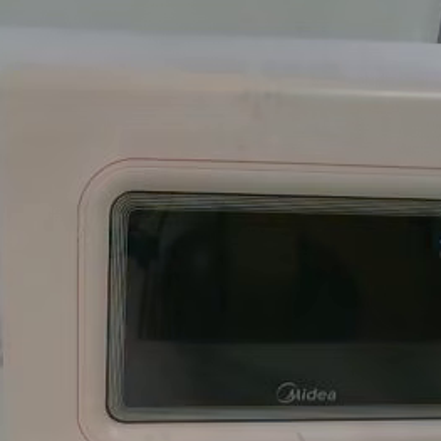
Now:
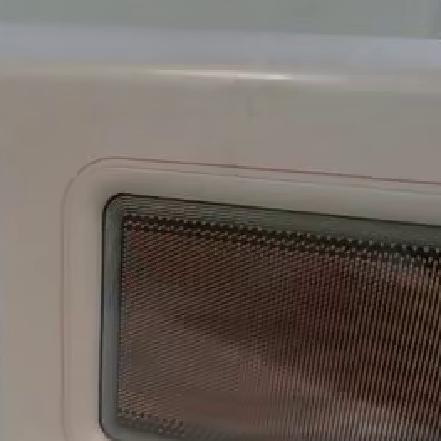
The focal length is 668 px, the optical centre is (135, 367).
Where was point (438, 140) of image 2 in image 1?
[438, 144]
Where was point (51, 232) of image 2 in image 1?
[50, 237]
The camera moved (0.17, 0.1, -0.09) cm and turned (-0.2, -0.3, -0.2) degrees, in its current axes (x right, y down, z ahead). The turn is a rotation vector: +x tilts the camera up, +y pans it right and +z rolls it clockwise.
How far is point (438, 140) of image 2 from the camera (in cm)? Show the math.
In image 1: (438, 144)
Lens distortion: small
Without the rotation = (438, 144) rotated by (0.2, 0.3, 0.2) degrees = (443, 142)
Shift in x = 443 - 438 = 5 px, too small to triangulate
Depth by eye ≈ 24.6 cm
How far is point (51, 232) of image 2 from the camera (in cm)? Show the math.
In image 1: (50, 237)
Lens distortion: small
Without the rotation = (50, 237) rotated by (0.2, 0.3, 0.2) degrees = (54, 234)
Shift in x = 54 - 51 = 3 px, too small to triangulate
Depth by eye ≈ 32.1 cm
